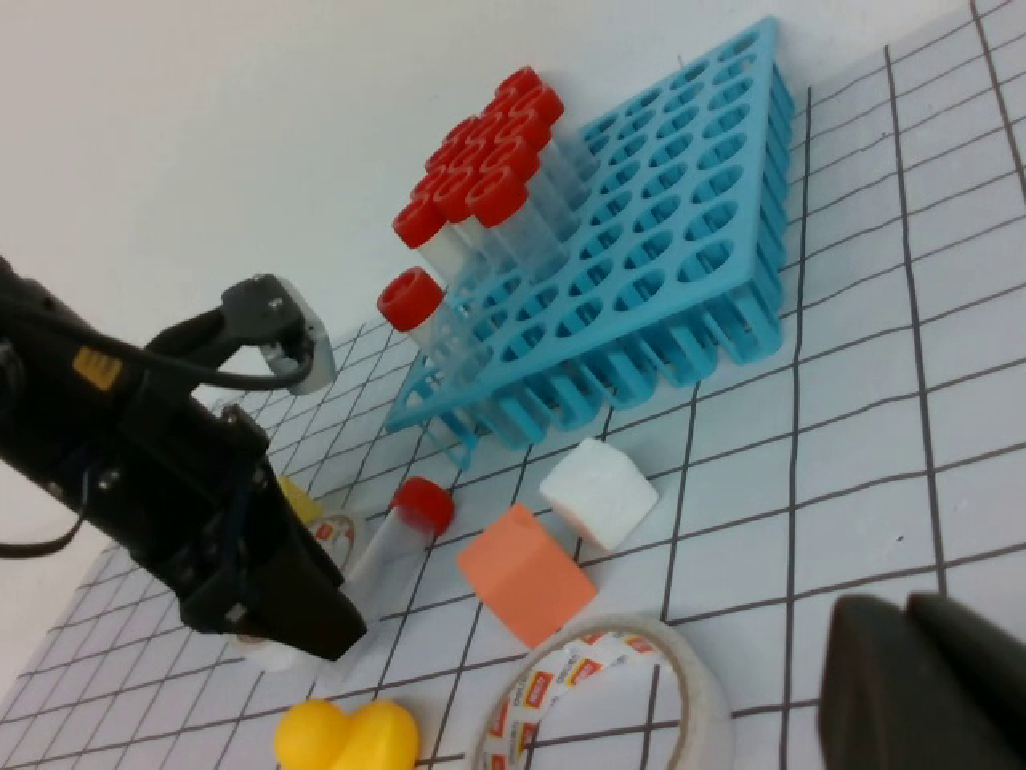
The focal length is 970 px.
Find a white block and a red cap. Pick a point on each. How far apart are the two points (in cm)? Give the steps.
White block: at (597, 488), depth ~ 39.7 cm
Red cap: at (411, 297), depth ~ 45.3 cm
Offset in the image plane ~ 11.7 cm
Depth offset = 45.3 - 39.7 = 5.6 cm
Distance = sqrt(offset in the image plane**2 + depth offset**2) = sqrt(11.7**2 + 5.6**2) = 13.0 cm
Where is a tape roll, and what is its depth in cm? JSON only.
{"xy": [597, 645], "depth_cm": 34.9}
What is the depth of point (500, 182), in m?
0.483
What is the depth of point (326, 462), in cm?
65.7
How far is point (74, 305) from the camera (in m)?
0.915
